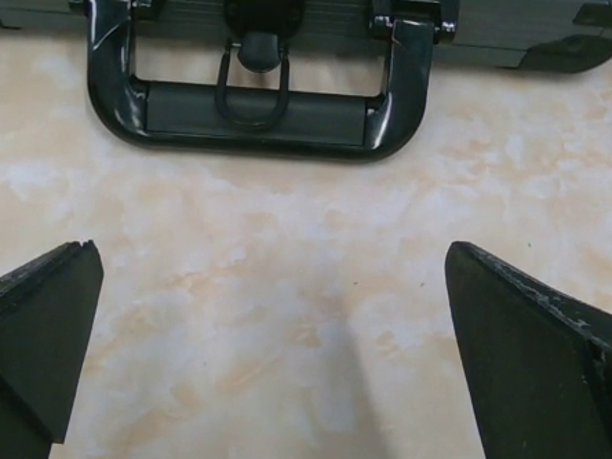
Along the approach direction, how far must the gripper still advance to reach the black case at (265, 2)? Tell me briefly.
Looks like 13.0 centimeters.
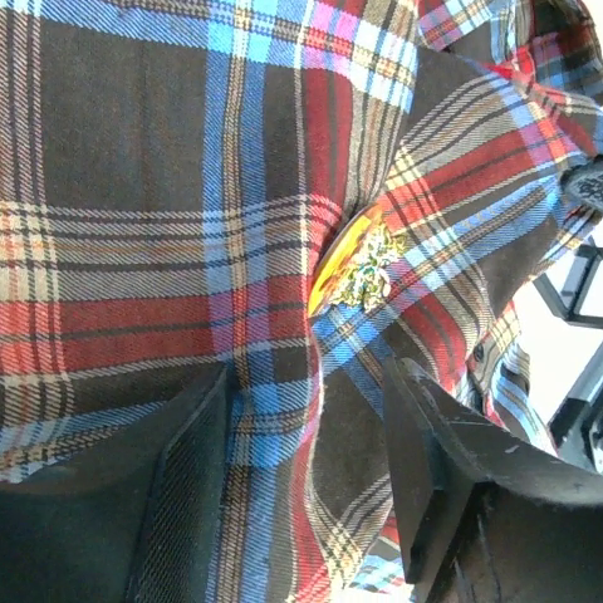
Along the approach direction, how far must the gripper still advance to reach the plaid shirt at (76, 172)? Tell me briefly.
Looks like 2.3 centimeters.
